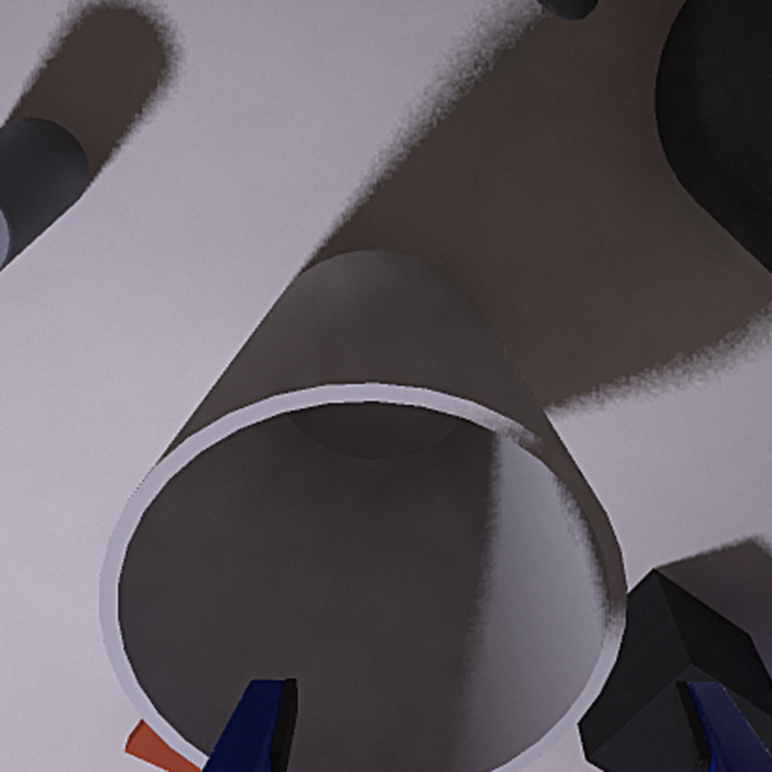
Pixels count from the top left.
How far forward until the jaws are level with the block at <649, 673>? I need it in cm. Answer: 8.1
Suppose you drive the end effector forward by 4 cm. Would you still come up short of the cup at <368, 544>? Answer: yes
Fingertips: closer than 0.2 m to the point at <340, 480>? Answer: yes
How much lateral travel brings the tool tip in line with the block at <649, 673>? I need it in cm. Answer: 4.9 right
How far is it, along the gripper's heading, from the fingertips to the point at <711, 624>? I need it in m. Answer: 0.103
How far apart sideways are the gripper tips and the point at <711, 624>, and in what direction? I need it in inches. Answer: 2.8 right
